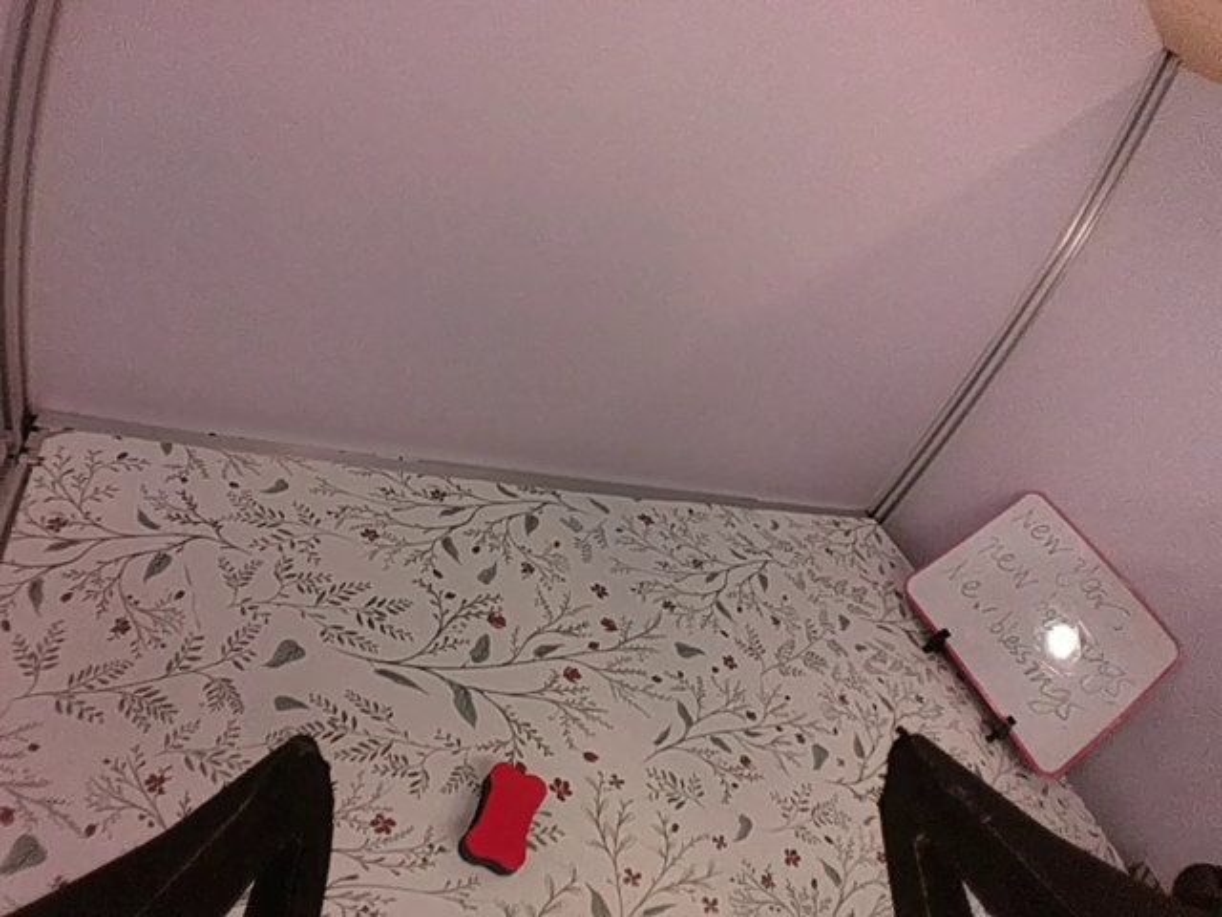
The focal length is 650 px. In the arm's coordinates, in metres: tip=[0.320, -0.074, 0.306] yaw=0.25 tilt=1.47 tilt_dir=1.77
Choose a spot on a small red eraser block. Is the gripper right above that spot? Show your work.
Small red eraser block: at (505, 814)
Where the gripper would land: below the image
Error right in the image ≈ 0.067 m
Error up in the image ≈ 0.130 m
Image right, in the arm's axes = (cos(yaw), sin(yaw)) = (cos(0.25), sin(0.25)) = (0.969, 0.247)
Image up, in the arm's axes = (-sin(yaw), cos(yaw)) = (-0.247, 0.969)
Move = error right × image right + error up × image up = 0.067 × (0.969, 0.247) + 0.130 × (-0.247, 0.969) = (0.033, 0.143) m
New position = tip + move = (0.320, -0.074) + (0.033, 0.143) = (0.353, 0.069) m
Distance to move = √(0.033² + 0.143²) = 0.147 m
Lined up (within 0.02 m)? 0.147 ≥ 0.02, so no
